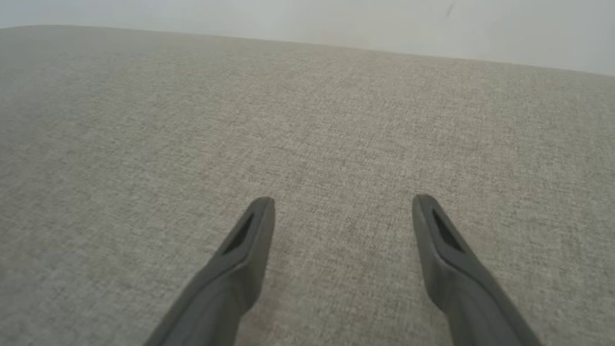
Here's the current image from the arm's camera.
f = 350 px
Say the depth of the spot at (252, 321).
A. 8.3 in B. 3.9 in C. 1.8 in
B
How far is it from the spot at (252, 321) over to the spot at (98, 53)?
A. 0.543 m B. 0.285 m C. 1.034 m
B
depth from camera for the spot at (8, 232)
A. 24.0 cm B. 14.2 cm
B
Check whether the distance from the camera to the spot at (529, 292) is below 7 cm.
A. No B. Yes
A
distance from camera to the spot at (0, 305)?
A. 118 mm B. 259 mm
A
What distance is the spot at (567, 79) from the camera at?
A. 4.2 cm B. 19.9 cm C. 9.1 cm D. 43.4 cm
B
